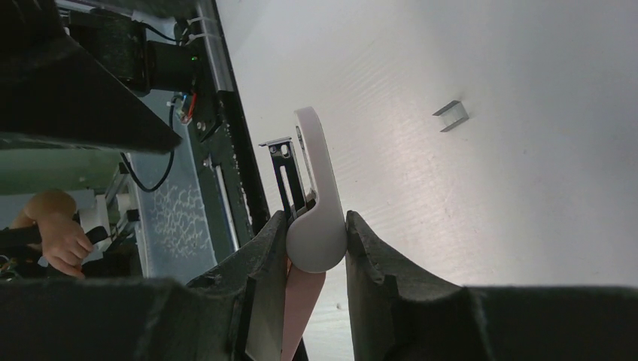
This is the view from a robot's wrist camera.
[request] I want to know how far the surface at [314, 172] is from the camera.
[reply] Depth: 12.5 centimeters.
[request] Which is closer to where the photo was taken from, the surface at [472, 88] or the surface at [586, 221]?
[reply] Pretty sure it's the surface at [586, 221].
[request] Is the surface at [204, 266] more in the foreground than the surface at [65, 121]?
[reply] No.
[request] Less than 8 centimeters from the camera: is that where the surface at [570, 180] is?
[reply] No.
[request] What's the distance to the surface at [389, 213] from the camera position?
[reply] About 24.4 centimeters.
[request] Distance between the surface at [586, 221] and the surface at [204, 266] please
[reply] My estimate is 47.9 centimeters.
[request] If I drew a straight line from the surface at [472, 88] to the surface at [65, 121], how long would it be?
[reply] Around 21.4 centimeters.
